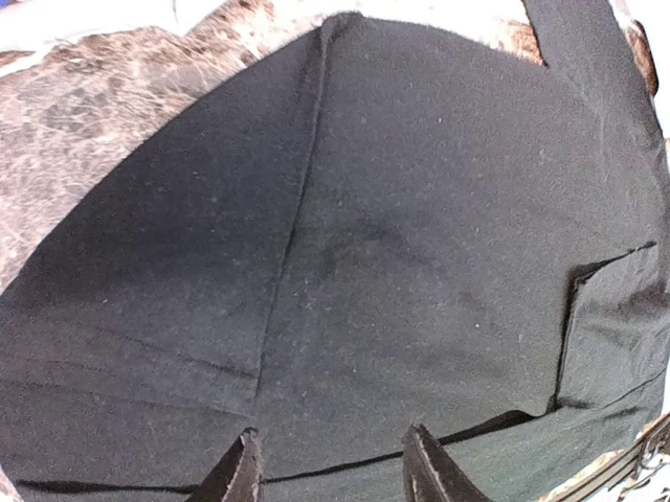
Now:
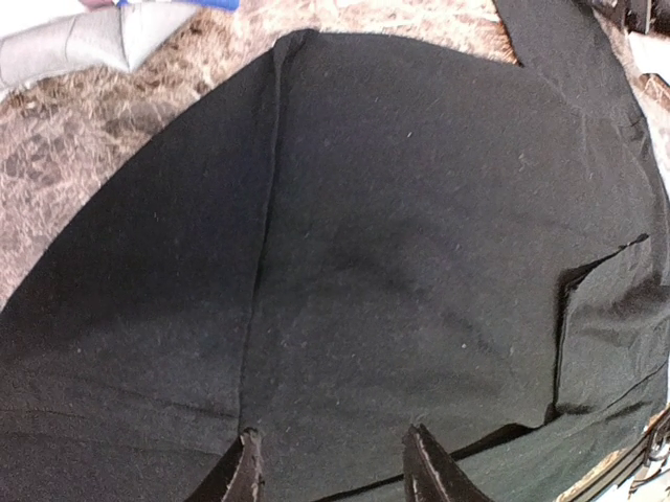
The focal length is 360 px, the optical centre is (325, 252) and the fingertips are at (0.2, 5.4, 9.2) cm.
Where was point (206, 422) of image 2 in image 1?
[226, 380]
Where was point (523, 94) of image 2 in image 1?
[547, 94]
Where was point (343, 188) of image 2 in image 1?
[376, 164]
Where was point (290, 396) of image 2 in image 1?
[310, 360]
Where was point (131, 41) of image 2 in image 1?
[182, 7]
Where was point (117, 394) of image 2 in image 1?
[139, 348]
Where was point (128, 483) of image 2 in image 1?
[139, 440]
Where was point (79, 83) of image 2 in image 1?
[126, 42]
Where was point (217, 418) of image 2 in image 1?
[237, 377]
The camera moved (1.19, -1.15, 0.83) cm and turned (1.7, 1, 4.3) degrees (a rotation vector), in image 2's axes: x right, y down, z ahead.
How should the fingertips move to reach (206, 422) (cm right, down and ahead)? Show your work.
Match in image 1: (226, 380)
Lens distortion: too large to triangulate
Depth by eye ≈ 16.7 cm
Right of the camera ≈ -6.2 cm
Down from the camera ≈ 8.9 cm
From the fingertips = (right, down, depth) - fingertips = (-6.2, 8.9, 16.7) - (0.2, 5.4, 9.2) = (-6.4, 3.5, 7.5) cm
Between the fingers? no
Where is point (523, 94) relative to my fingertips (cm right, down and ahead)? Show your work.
Match in image 1: (547, 94)
Lens distortion: too large to triangulate
Depth by eye ≈ 22.9 cm
Right of the camera ≈ 15.2 cm
Down from the camera ≈ -12.1 cm
From the fingertips = (right, down, depth) - fingertips = (15.2, -12.1, 22.9) - (0.2, 5.4, 9.2) = (15.0, -17.5, 13.7) cm
Between the fingers? no
